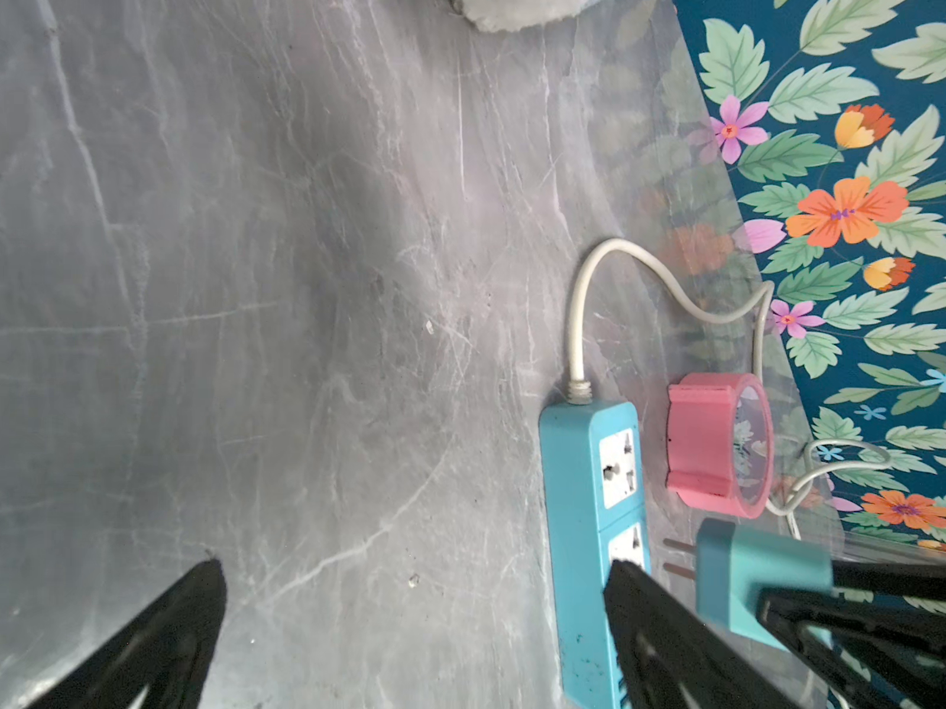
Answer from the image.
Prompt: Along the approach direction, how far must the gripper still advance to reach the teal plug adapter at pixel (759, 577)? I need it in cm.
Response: Approximately 5.4 centimeters.

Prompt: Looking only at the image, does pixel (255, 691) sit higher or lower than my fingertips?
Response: Pixel (255, 691) is lower in the image.

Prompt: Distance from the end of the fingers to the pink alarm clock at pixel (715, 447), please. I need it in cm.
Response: The gap is 28.3 centimeters.

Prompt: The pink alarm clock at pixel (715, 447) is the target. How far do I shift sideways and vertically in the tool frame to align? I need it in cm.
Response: The alignment correction needed for the pink alarm clock at pixel (715, 447) in the gripper's own frame is 21.1 centimeters right and 9.5 centimeters down.

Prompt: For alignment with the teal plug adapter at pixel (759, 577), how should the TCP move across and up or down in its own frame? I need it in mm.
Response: It's 151 millimeters right and 74 millimeters down in the gripper's frame.

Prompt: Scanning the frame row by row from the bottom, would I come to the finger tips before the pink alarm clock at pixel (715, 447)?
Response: Yes.

